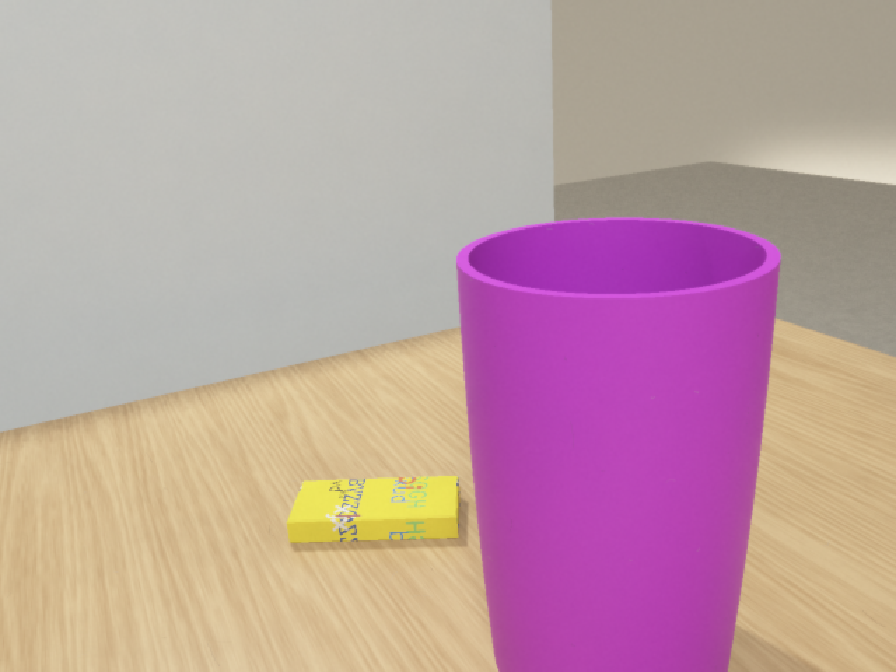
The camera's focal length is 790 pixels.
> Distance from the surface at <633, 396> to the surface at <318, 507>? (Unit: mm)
about 199 millimeters
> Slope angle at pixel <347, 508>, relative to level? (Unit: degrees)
about 0°
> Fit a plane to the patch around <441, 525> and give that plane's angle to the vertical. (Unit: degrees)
about 0°
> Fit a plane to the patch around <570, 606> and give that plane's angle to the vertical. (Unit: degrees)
about 3°
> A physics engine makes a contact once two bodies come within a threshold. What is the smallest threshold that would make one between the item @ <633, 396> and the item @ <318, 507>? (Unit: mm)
about 45 millimeters
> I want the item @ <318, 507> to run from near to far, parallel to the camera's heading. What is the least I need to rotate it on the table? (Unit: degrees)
about 87°
